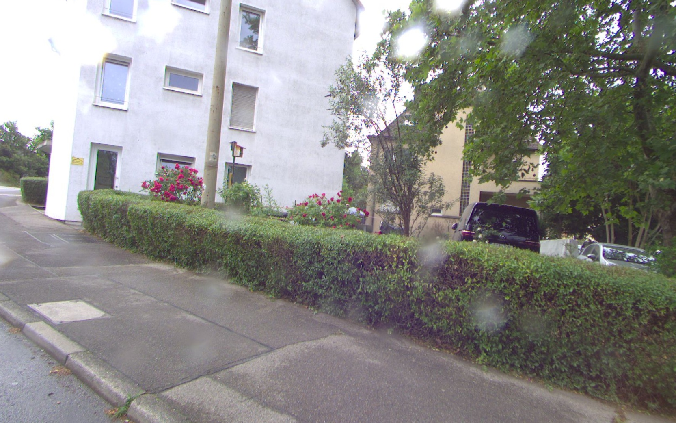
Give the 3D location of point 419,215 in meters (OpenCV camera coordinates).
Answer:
(1.48, 0.07, 7.17)

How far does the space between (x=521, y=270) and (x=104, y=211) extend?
30.4ft

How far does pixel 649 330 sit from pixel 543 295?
0.80 meters

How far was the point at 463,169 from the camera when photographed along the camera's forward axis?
26.0m

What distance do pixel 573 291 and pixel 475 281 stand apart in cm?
85

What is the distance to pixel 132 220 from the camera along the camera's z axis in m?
8.17

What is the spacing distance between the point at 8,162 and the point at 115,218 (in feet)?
238

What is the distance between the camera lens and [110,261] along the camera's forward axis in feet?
24.4

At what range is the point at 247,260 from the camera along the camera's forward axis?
610 cm

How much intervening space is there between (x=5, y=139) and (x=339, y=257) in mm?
79630

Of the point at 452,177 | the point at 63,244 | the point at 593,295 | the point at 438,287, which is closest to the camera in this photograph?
the point at 593,295

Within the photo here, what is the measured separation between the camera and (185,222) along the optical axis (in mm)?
7052

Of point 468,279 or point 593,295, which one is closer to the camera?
point 593,295

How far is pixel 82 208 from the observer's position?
1080 centimetres

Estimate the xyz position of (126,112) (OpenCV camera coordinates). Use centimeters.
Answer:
(-664, -300, 1298)

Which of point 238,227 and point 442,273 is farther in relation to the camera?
point 238,227

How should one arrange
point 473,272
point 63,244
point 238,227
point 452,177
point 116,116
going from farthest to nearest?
point 452,177
point 116,116
point 63,244
point 238,227
point 473,272

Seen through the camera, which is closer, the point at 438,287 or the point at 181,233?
the point at 438,287

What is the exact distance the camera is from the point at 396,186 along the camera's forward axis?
22.1 feet

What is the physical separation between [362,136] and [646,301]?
469 cm

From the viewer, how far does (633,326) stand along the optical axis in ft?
10.3

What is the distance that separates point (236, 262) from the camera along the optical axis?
626cm

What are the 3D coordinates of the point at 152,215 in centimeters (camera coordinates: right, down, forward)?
(-347, 8, 770)
